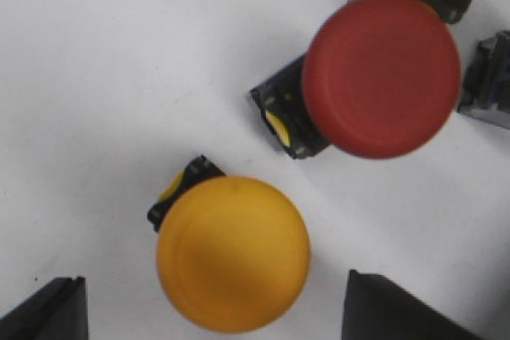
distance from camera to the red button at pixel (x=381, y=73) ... 11.8 cm
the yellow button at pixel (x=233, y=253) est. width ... 3.8 cm
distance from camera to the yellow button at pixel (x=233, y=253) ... 11.8 cm
